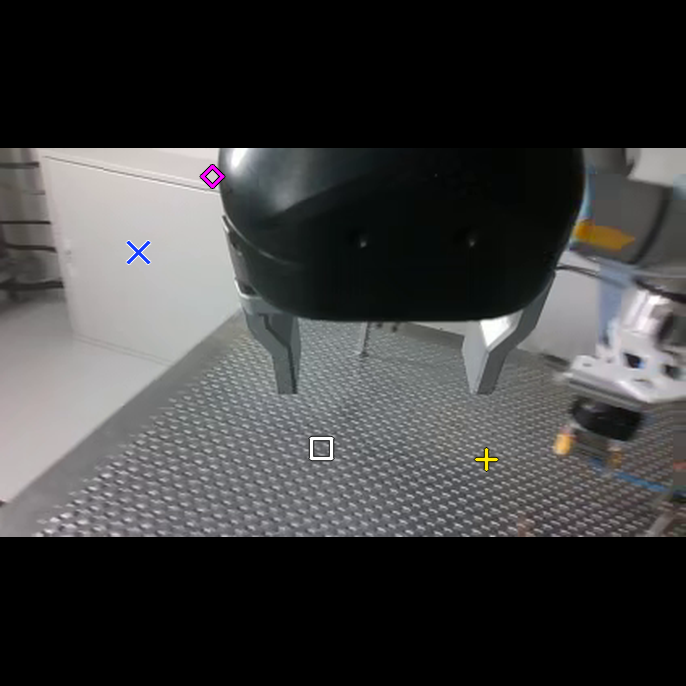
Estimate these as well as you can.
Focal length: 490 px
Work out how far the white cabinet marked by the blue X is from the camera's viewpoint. Maybe 166.3 centimeters.
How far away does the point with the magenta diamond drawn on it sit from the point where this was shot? The depth is 149.0 centimeters.
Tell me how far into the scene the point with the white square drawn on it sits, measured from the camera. Maybe 63.1 centimeters.
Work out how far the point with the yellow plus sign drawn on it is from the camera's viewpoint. The point with the yellow plus sign drawn on it sits about 65.1 centimeters away.
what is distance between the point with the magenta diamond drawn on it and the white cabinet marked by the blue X Approximately 39.5 centimeters.
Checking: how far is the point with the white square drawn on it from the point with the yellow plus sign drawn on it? roughly 21.9 centimeters
